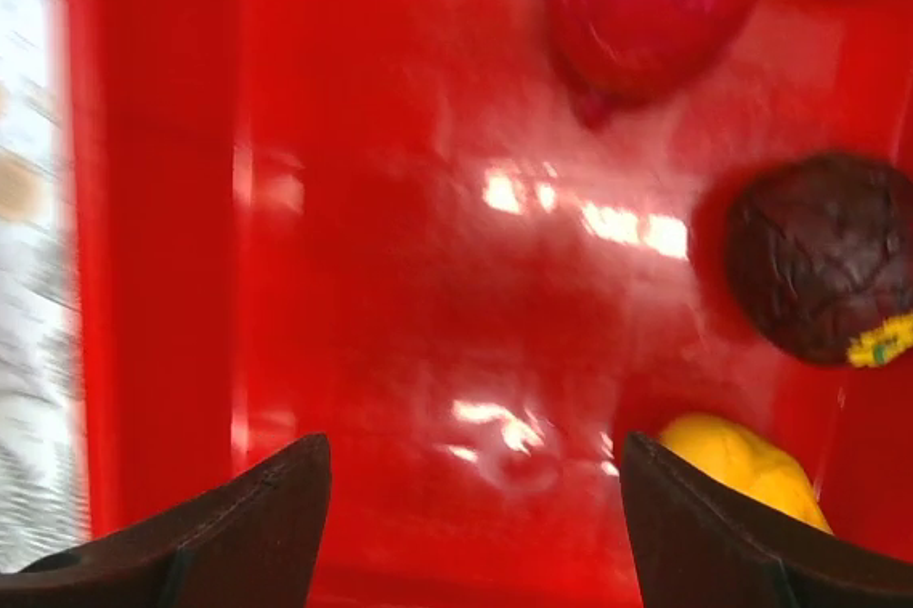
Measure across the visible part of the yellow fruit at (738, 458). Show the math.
Real size: about 5.7 cm
Opposite edges: (675, 420), (819, 507)
Apparent size = sqrt((819 - 675)^2 + (507 - 420)^2) = 168 px
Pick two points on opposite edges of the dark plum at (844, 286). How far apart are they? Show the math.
Real size: about 6.9 cm
Opposite edges: (799, 159), (873, 367)
Apparent size = sqrt((873 - 799)^2 + (367 - 159)^2) = 221 px
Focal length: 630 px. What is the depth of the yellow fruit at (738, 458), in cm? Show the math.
Distance = focal length * real size / apparent size = 630 * 5.7 / 168 = 21.4 cm
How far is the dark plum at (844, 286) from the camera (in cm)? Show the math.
Distance = focal length * real size / apparent size = 630 * 6.9 / 221 = 19.7 cm
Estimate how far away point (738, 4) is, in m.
0.18
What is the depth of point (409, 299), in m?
0.26
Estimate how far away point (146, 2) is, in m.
0.20
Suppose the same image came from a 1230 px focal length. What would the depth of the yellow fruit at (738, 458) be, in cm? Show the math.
Distance = focal length * real size / apparent size = 1230 * 5.7 / 168 = 41.7 cm
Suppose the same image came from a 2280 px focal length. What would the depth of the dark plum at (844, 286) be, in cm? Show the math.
Distance = focal length * real size / apparent size = 2280 * 6.9 / 221 = 71.2 cm
